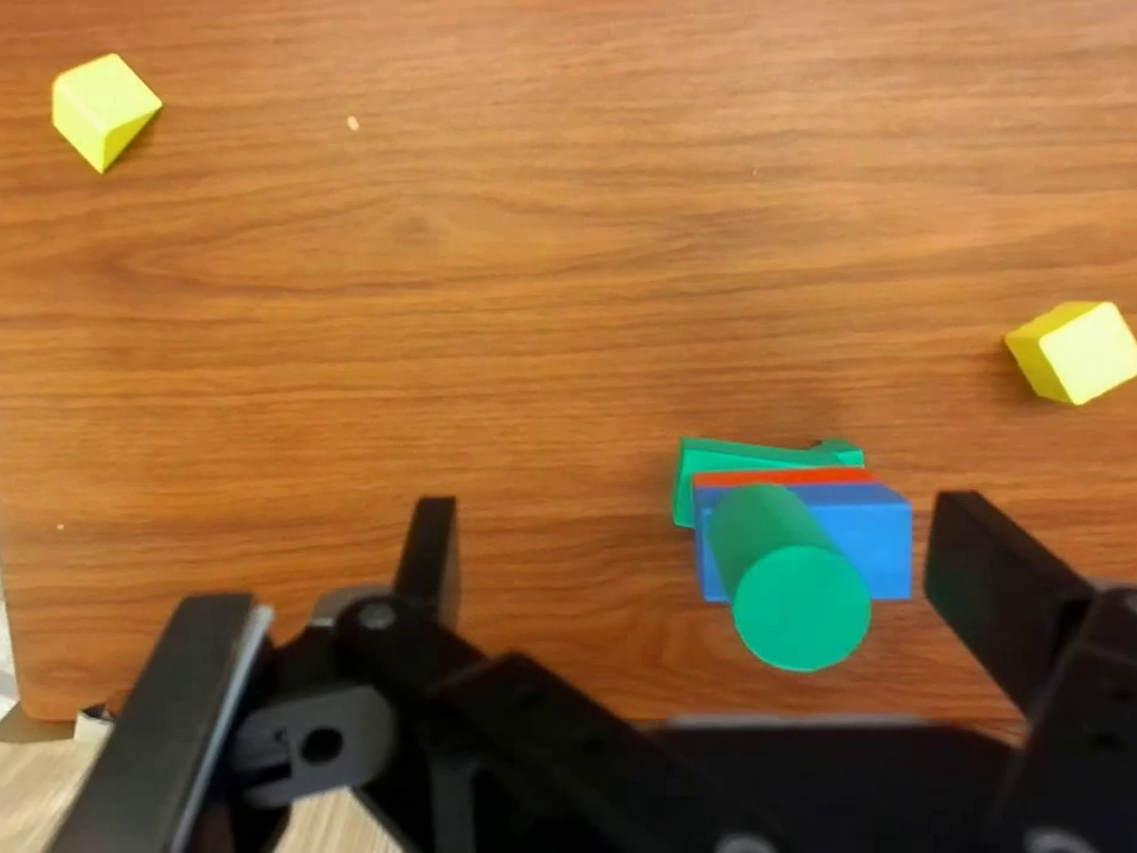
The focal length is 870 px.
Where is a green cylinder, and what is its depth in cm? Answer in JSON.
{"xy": [802, 608], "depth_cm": 20.5}
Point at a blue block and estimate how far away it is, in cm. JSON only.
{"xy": [860, 511], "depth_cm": 25.2}
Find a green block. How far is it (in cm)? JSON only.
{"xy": [707, 454], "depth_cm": 31.3}
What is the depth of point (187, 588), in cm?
40.3
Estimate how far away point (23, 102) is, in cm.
37.4
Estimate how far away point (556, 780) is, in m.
0.08
